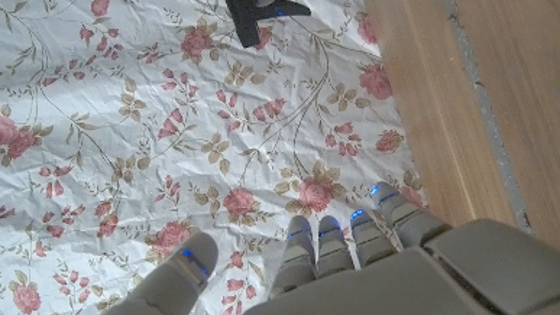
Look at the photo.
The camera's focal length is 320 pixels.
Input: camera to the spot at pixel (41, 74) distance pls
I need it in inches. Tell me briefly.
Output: Depth: 25.6 inches.
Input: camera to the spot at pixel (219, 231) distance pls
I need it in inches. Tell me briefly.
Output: Depth: 20.1 inches.
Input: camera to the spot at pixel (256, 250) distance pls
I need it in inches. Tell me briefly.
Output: Depth: 19.5 inches.
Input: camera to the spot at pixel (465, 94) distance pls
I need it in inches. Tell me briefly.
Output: Depth: 11.2 inches.
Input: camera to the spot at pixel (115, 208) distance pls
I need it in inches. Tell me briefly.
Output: Depth: 22.0 inches.
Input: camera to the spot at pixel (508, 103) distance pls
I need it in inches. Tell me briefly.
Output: Depth: 8.9 inches.
